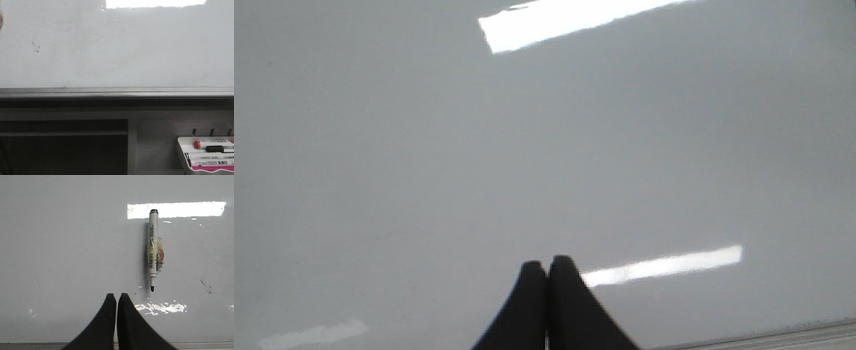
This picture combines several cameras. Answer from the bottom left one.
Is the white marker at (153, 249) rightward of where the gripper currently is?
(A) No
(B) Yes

(B)

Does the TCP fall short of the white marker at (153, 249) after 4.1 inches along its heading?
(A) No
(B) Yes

(B)

